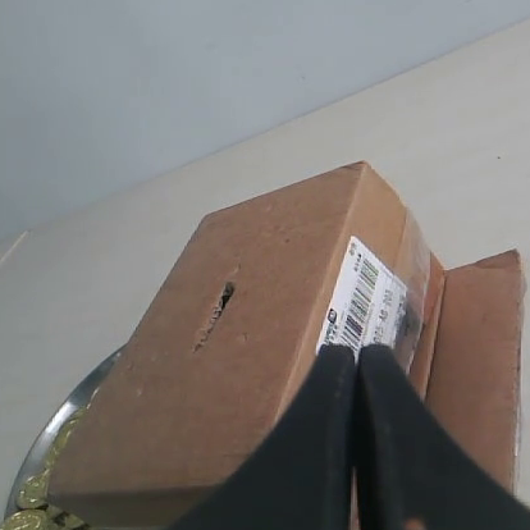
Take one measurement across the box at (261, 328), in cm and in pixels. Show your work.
Real size ≈ 20.8 cm
Edges: (72, 436), (422, 238)
Size in pixels = √((422 − 72)² + (436 − 238)²) = 402 px
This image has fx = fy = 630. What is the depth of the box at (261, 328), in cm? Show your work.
Depth = focal length × real size ÷ size in pixels = 630 × 20.8 ÷ 402 = 32.6 cm
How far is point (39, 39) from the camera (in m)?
0.746
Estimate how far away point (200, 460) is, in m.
0.248
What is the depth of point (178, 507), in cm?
25.5
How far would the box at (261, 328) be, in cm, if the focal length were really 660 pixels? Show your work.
Depth = focal length × real size ÷ size in pixels = 660 × 20.8 ÷ 402 = 34.1 cm
